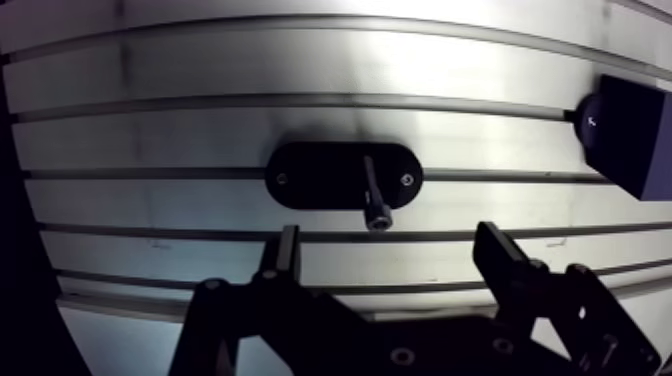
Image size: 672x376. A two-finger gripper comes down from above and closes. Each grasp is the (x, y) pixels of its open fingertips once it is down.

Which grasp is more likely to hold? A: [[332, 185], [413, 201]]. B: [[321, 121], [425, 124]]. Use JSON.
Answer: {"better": "A", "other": "misses"}

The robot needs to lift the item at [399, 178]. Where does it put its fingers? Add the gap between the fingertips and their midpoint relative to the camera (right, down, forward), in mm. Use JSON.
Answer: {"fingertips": [[366, 137], [372, 240]], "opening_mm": 70, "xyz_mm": [30, 0, 237]}

